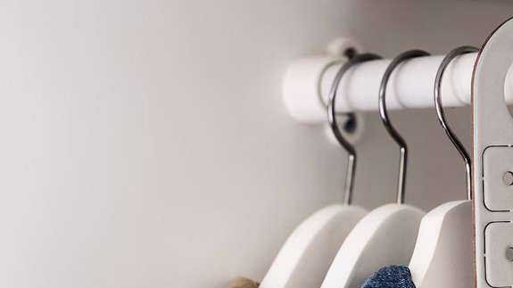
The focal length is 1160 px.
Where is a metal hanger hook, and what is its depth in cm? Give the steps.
Location: (388, 123)
Opposite edges: (397, 55), (397, 201)
Size in pixels = 201 - 55 = 146 px
True size: about 8.7 cm
Depth = focal length * true size / size in pixels = 1160 * 8.7 / 146 = 69.1 cm
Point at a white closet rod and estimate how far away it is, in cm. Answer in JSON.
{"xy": [457, 79], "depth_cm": 62.6}
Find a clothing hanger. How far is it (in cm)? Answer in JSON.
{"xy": [446, 234], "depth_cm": 62.8}
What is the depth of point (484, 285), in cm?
60.6
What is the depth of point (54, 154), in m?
0.655
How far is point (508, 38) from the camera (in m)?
0.605
